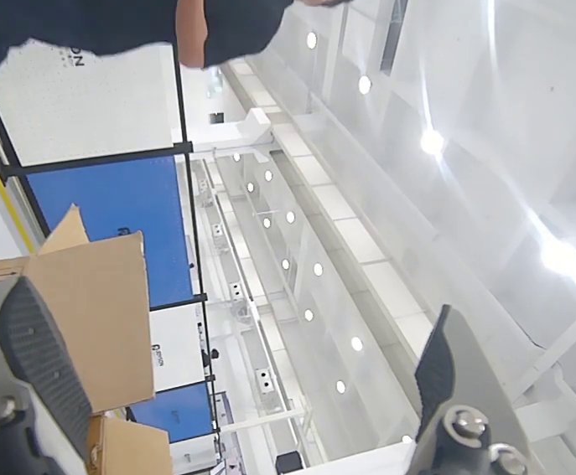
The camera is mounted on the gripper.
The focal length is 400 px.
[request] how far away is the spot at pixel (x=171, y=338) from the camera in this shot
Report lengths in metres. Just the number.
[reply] 3.774
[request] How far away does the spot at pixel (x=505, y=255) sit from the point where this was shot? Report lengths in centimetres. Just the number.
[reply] 366.6
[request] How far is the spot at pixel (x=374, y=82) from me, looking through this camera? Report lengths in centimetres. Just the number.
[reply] 499.5
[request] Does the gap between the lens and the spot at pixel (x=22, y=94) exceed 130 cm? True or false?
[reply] True.
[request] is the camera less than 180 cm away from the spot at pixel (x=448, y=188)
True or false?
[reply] False.
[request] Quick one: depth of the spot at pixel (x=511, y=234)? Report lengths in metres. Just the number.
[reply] 3.579
